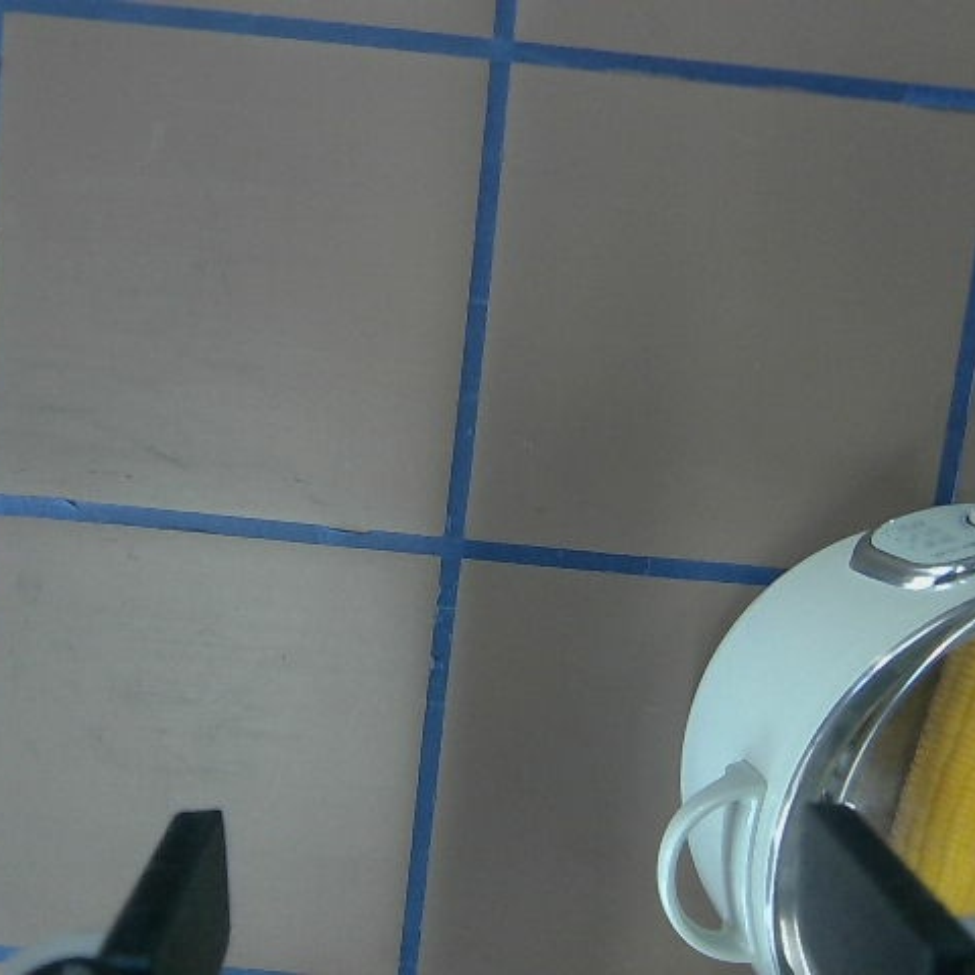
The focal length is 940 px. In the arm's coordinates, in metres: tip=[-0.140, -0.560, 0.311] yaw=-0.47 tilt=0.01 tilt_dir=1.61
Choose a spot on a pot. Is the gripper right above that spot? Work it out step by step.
Pot: at (793, 673)
Going straight down, the gripper lands at: (460, 544)
Gap right in the image ≈ 0.132 m
Gap up in the image ≈ -0.039 m
Image right, in the arm's axes = (cos(yaw), sin(yaw)) = (cos(-0.47), sin(-0.47)) = (0.892, -0.453)
Image up, in the arm's axes = (-sin(yaw), cos(yaw)) = (0.453, 0.892)
Move = gap right · image right + gap up · image up = 0.132 · (0.892, -0.453) + (-0.039) · (0.453, 0.892) = (0.100, -0.095) m
New position = tip + move = (-0.140, -0.560) + (0.100, -0.095) = (-0.040, -0.655) m
Length of the move = √(0.100² + (-0.095)²) = 0.138 m
Lined up (within 0.02 m)? 0.138 ≥ 0.02, so no
